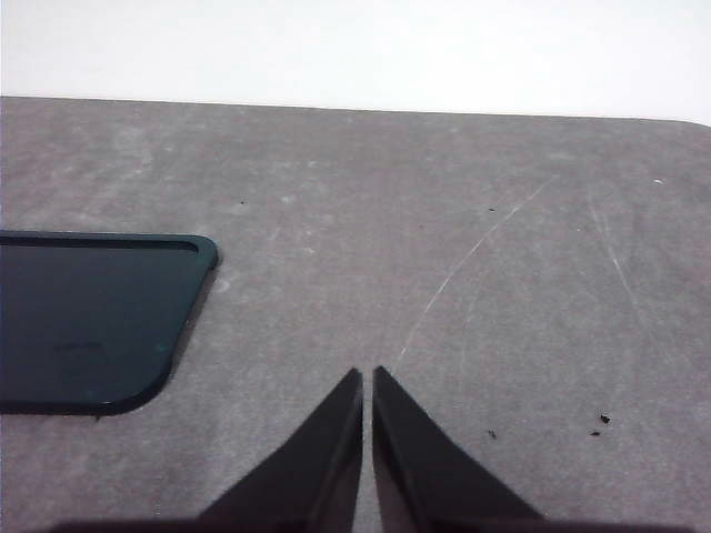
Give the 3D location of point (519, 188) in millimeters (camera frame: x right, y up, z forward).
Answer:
(154, 77, 499)

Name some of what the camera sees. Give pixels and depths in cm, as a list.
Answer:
- black tray (89, 323): 29.9 cm

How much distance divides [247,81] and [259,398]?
50.9cm

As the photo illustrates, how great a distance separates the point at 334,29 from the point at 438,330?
461 mm

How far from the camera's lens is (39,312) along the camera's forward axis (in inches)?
12.06

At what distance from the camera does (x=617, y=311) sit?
1.114 feet

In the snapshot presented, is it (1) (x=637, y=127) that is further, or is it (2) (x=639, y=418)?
(1) (x=637, y=127)

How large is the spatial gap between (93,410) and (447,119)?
1.823 ft

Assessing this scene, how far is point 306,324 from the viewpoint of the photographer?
31.3 cm

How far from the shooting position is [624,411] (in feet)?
0.877

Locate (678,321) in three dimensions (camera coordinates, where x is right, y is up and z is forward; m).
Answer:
(0.208, -0.037, 0.333)

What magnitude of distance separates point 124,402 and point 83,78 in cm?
56.0

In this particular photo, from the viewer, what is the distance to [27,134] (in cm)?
55.5

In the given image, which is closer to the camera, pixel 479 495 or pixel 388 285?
pixel 479 495

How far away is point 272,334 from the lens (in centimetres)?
30.4

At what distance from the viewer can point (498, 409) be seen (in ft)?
0.866

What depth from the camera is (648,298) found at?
354 millimetres
